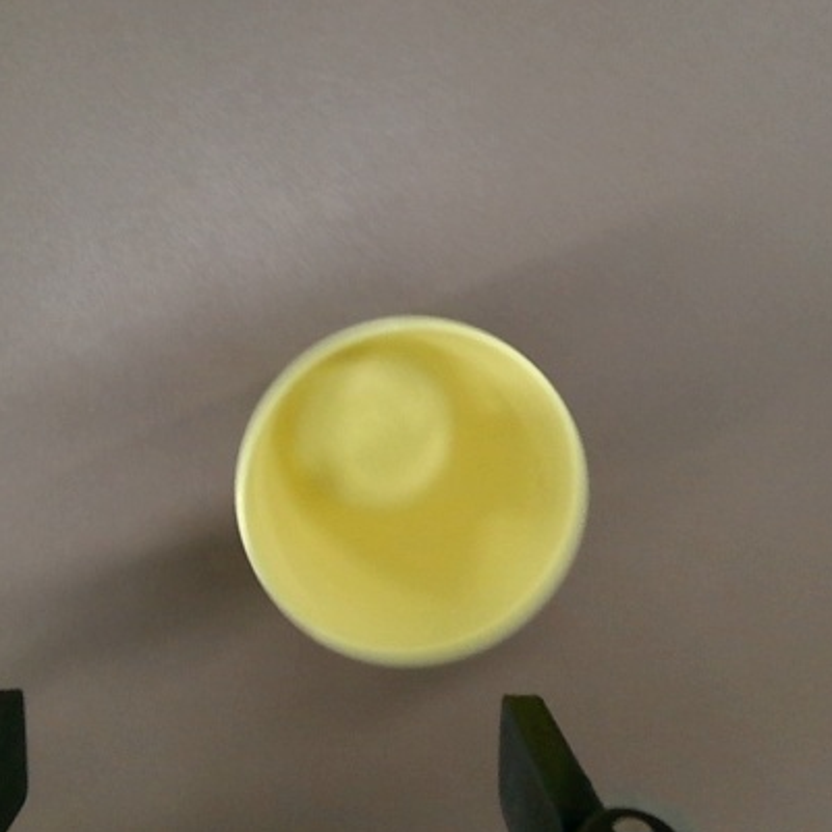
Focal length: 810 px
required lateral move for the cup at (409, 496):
right
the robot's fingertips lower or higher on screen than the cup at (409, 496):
lower
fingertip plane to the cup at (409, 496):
0.100m
